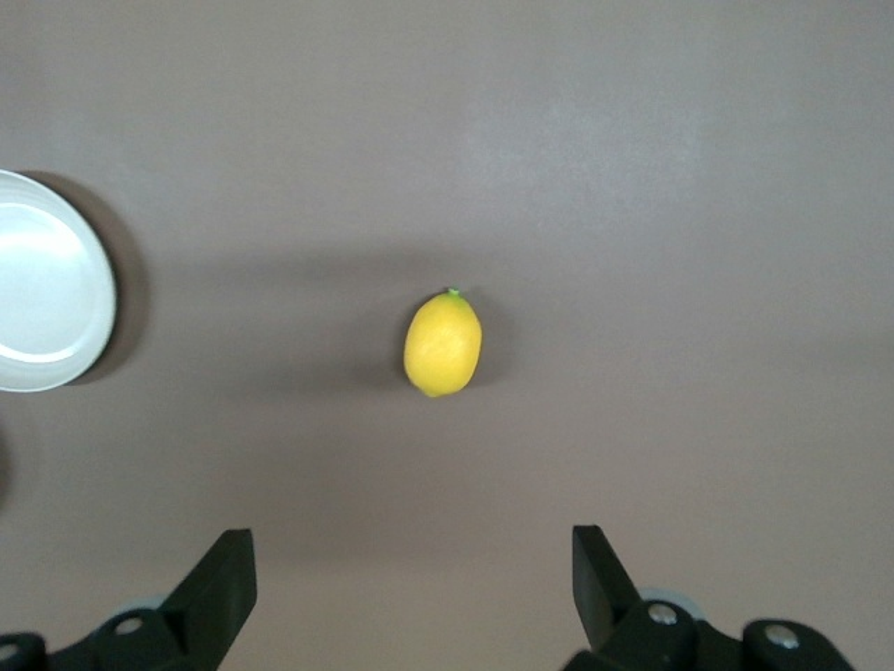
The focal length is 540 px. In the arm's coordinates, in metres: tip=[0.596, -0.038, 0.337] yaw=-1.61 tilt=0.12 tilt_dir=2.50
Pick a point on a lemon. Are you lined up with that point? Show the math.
Lemon: at (442, 348)
Where the gripper would land: (456, 340)
Offset right in the image ≈ -0.012 m
Offset up in the image ≈ -0.006 m
Image right, in the arm's axes = (cos(yaw), sin(yaw)) = (cos(-1.61), sin(-1.61)) = (-0.039, -0.999)
Image up, in the arm's axes = (-sin(yaw), cos(yaw)) = (0.999, -0.039)
Move = offset right * image right + offset up * image up = -0.012 * (-0.039, -0.999) + (-0.006) * (0.999, -0.039) = (-0.006, 0.012) m
Target = tip + move = (0.596, -0.038) + (-0.006, 0.012) = (0.590, -0.026) m
Length of the move = sqrt((-0.006)^2 + 0.012^2) = 0.013 m
Lined up (within 0.02 m)? 0.013 < 0.02, so yes
